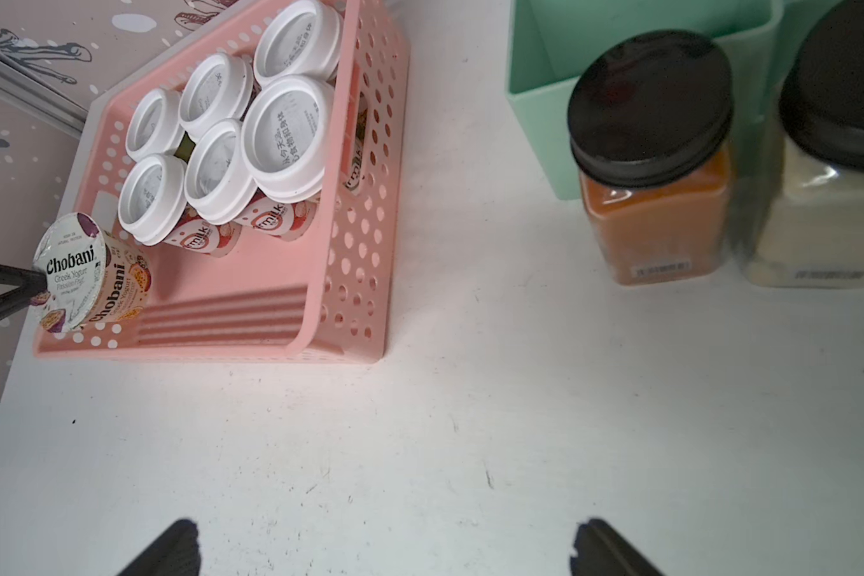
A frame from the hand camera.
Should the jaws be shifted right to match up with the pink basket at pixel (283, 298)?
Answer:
No
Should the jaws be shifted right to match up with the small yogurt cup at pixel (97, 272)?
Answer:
No
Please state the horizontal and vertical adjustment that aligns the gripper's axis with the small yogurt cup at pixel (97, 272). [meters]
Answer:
Left 0.245 m / down 0.057 m
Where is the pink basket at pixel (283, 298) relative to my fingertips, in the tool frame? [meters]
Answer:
Left 0.081 m / down 0.064 m / forward 0.239 m
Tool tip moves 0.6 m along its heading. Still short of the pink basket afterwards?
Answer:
No
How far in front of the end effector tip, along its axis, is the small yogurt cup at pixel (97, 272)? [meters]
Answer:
0.268 m
